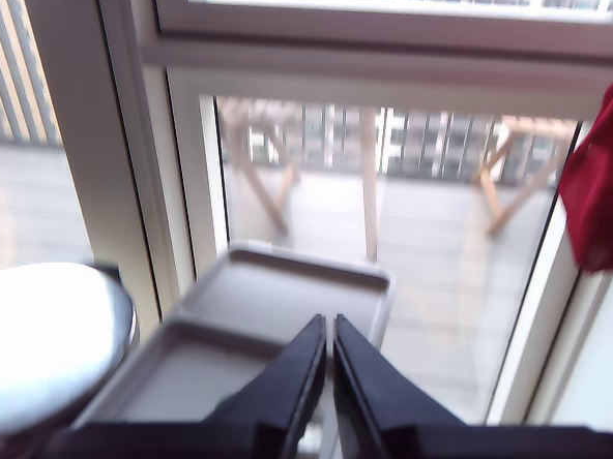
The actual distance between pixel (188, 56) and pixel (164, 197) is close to twenty-two centimetres.
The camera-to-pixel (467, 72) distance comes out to sixty-two centimetres.
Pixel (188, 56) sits sixty-five centimetres from the camera.
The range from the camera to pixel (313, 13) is sixty-two centimetres.
